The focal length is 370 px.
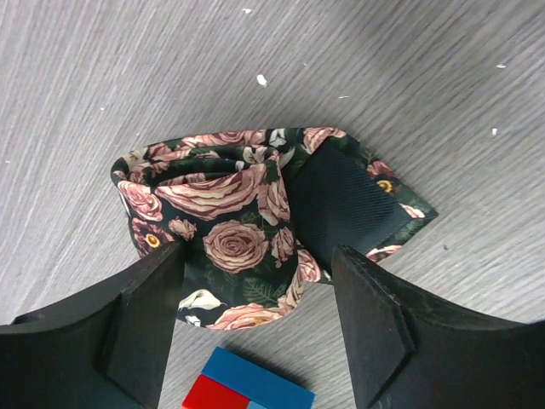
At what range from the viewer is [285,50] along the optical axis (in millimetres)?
158

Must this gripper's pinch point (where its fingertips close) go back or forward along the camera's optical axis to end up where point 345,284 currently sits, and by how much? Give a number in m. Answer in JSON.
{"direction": "back", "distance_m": 0.022}

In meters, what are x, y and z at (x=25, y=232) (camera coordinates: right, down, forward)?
(-0.179, 0.020, 0.260)

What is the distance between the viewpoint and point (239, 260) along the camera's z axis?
13.7 cm

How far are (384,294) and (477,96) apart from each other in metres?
0.10

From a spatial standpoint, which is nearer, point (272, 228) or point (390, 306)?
point (390, 306)

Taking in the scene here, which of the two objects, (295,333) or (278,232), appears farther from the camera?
(295,333)

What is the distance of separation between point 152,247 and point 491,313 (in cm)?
15.1

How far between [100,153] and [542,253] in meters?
0.23

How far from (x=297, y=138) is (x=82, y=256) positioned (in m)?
0.18

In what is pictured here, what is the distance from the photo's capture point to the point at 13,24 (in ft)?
0.67

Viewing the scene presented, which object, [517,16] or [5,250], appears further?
[5,250]

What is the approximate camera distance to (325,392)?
214 millimetres

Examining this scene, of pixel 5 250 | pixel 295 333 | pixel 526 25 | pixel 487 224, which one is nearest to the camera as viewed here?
pixel 526 25

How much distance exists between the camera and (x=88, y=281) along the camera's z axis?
25.4 cm

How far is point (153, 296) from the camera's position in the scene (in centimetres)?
10.7

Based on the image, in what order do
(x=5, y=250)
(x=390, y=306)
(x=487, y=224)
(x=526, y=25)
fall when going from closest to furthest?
(x=390, y=306) → (x=526, y=25) → (x=487, y=224) → (x=5, y=250)

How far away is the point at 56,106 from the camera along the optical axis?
21.2 cm

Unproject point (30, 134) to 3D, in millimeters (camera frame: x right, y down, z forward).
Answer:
(-153, -44, 226)

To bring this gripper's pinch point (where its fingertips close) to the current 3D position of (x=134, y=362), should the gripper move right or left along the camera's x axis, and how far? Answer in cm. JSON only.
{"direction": "left", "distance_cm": 2.8}

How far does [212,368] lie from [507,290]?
155 millimetres

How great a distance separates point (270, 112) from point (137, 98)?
0.244 feet

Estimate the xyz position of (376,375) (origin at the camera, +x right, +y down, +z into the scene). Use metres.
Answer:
(0.026, 0.043, 0.094)

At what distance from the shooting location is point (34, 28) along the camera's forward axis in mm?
198

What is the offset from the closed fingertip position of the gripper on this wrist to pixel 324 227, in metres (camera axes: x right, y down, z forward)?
(0.031, -0.008, 0.022)

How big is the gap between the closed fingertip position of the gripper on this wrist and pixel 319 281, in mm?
49

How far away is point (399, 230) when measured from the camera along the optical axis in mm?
160
